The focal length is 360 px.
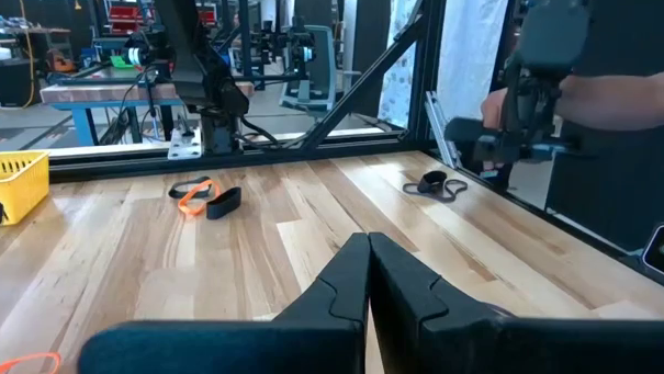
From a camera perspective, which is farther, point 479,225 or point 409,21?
point 409,21

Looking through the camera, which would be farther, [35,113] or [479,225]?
[35,113]

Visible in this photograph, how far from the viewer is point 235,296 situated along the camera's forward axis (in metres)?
0.30

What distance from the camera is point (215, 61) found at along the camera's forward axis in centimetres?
51.4

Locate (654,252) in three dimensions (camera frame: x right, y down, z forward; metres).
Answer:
(0.297, 0.061, 0.318)

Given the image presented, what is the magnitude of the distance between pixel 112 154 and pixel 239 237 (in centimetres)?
34.3

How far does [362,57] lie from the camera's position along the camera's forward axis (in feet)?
12.75

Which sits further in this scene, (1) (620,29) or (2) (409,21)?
(1) (620,29)

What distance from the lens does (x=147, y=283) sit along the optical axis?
0.31m

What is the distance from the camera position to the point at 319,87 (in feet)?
9.86

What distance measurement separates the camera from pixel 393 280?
74 millimetres

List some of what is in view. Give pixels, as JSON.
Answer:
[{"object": "black band", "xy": [218, 208]}, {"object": "dark looped band", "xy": [437, 185]}]

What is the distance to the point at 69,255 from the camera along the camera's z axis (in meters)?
0.35

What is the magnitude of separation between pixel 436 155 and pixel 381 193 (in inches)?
8.49

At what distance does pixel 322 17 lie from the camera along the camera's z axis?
404.3 centimetres

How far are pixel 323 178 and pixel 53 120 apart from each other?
471.4 centimetres

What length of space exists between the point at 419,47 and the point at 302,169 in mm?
292

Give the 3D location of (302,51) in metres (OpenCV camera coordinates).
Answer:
(-0.119, -0.547, 1.431)
